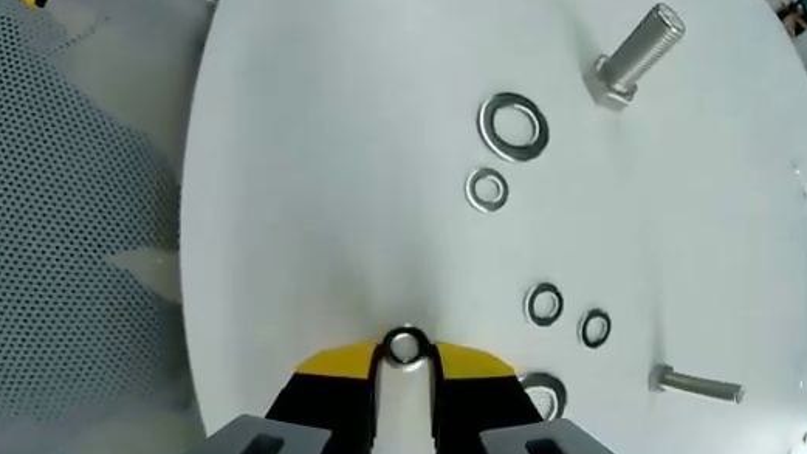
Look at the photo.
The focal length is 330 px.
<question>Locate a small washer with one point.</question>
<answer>(487, 189)</answer>
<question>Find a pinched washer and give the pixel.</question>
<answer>(406, 346)</answer>
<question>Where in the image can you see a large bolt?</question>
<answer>(637, 53)</answer>
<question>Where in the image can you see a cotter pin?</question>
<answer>not in this picture</answer>
